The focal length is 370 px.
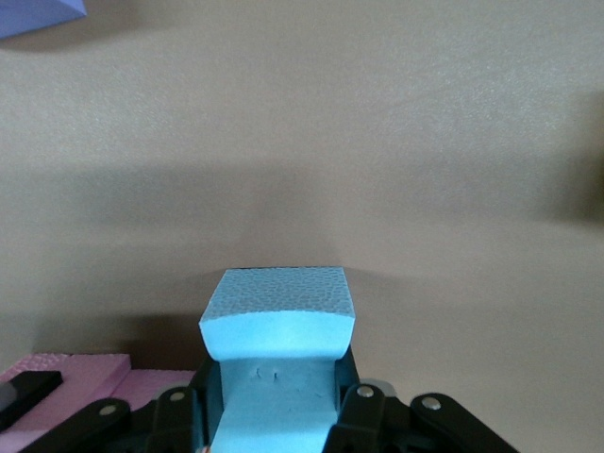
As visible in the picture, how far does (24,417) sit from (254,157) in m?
0.154

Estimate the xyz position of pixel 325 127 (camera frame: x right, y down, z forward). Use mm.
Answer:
(10, -48, 176)

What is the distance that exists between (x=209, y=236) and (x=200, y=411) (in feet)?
0.301

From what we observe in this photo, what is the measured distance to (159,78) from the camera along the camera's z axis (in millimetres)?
174

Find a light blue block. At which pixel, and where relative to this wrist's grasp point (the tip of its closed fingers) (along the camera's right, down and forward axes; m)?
[278, 326], offset (0.002, -0.024, -0.031)

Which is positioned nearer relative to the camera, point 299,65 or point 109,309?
point 299,65

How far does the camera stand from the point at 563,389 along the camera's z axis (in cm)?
20.1

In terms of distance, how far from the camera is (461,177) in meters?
0.179

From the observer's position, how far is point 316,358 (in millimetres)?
136

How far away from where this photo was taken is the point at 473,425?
0.097m

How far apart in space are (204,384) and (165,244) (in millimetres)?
90

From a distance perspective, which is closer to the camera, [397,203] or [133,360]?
[397,203]

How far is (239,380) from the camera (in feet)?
0.446

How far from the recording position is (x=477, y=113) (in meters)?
0.172

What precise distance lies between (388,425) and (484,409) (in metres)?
0.135

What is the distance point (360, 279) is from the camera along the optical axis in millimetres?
191

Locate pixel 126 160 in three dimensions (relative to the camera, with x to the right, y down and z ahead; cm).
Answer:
(-8.9, -3.4, 18.3)

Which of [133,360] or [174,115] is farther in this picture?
[133,360]
